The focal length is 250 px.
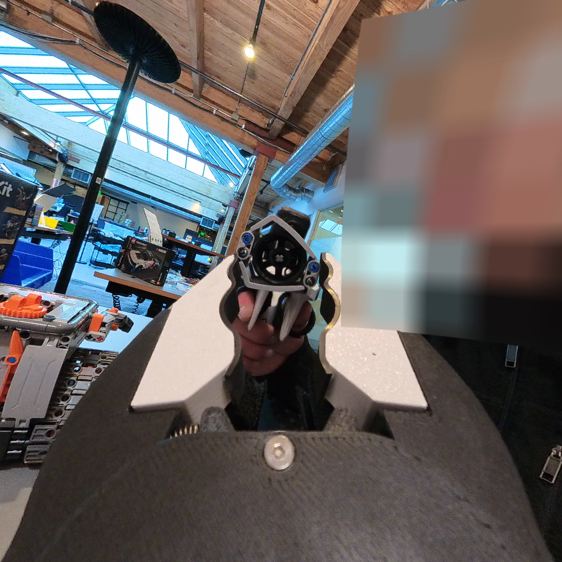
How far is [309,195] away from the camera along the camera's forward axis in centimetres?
493.7

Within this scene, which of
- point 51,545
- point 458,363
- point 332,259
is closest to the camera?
point 51,545

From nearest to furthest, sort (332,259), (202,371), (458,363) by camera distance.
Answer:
(202,371)
(332,259)
(458,363)

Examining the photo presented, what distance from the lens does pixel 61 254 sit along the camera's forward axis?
12.126ft

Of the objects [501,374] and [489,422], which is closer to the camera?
[489,422]

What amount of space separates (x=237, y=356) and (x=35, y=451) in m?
0.230

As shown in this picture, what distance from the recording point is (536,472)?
0.179 m

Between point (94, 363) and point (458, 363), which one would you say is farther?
point (458, 363)

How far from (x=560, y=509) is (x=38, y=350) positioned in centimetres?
37.4

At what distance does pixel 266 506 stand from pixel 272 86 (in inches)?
172.34

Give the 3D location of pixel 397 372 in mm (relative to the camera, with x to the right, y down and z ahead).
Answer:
(33, 26, 69)

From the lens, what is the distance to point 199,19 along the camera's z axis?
103.27 inches

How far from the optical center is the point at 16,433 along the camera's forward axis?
0.594ft

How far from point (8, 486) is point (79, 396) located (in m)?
0.064

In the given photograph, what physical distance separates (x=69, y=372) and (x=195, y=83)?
14.345 ft

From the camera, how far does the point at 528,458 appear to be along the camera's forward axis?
0.614ft

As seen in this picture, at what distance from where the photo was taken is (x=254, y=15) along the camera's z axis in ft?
8.403

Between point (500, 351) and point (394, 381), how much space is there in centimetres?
25.4

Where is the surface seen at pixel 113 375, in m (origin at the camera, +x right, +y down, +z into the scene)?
(-0.047, 0.026, 0.068)

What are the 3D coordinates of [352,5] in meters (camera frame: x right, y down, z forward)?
(0.565, -2.179, 1.954)

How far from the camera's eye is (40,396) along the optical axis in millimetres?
180

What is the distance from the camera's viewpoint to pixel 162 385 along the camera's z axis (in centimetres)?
6.6

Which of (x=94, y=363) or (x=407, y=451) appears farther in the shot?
(x=94, y=363)
